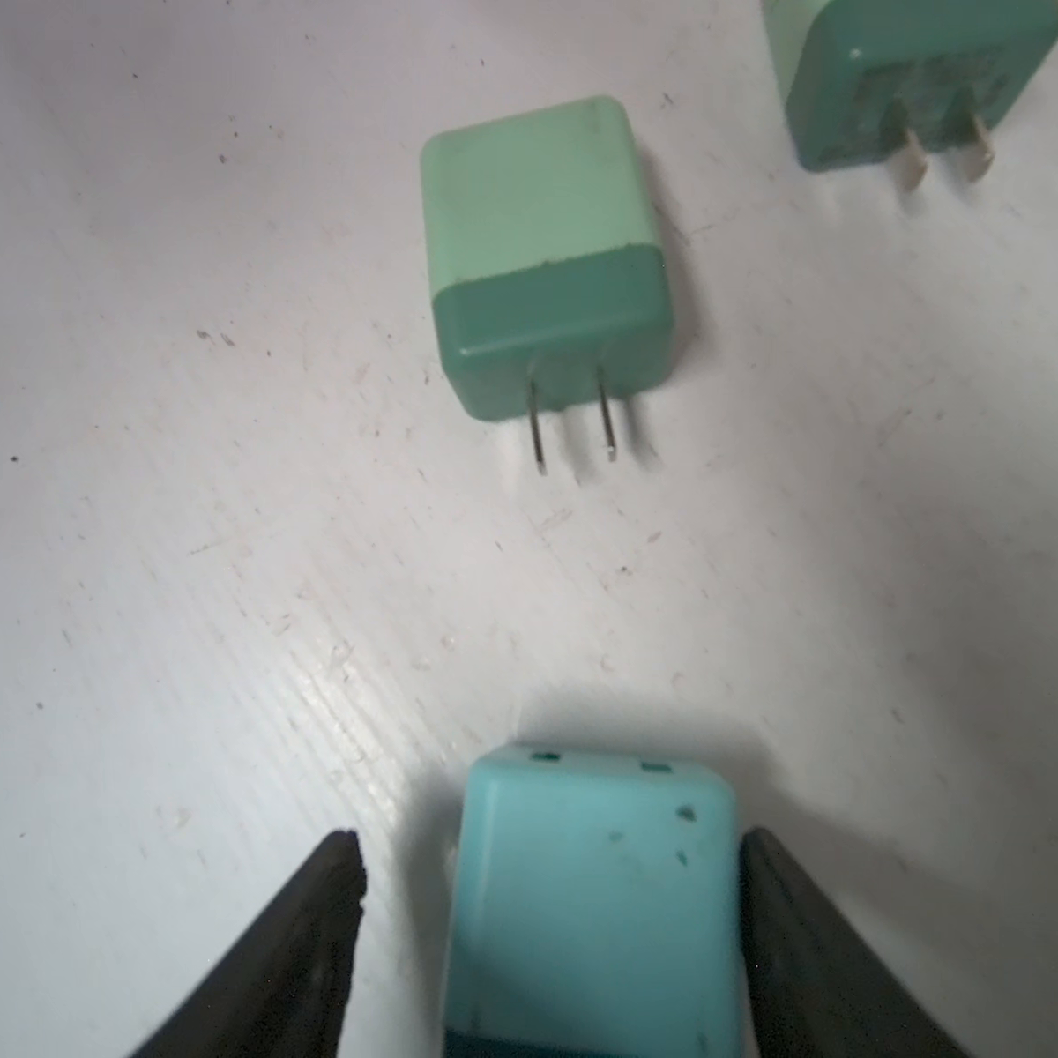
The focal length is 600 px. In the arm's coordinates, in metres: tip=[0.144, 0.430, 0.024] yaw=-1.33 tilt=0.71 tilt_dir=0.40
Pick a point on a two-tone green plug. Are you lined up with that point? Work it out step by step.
Two-tone green plug: pixel (549, 265)
Where the gripper would land, going straight down: (543, 858)
Error right in the image ≈ 0.003 m
Error up in the image ≈ 0.089 m
Image right, in the arm's axes = (cos(yaw), sin(yaw)) = (cos(-1.33), sin(-1.33)) = (0.238, -0.971)
Image up, in the arm's axes = (-sin(yaw), cos(yaw)) = (0.971, 0.238)
Move = error right · image right + error up · image up = 0.003 · (0.238, -0.971) + 0.089 · (0.971, 0.238) = (0.087, 0.018) m
New position = tip + move = (0.144, 0.430) + (0.087, 0.018) = (0.231, 0.448) m
Distance to move = √(0.087² + 0.018²) = 0.089 m
Lined up (within 0.02 m)? 0.089 ≥ 0.02, so no
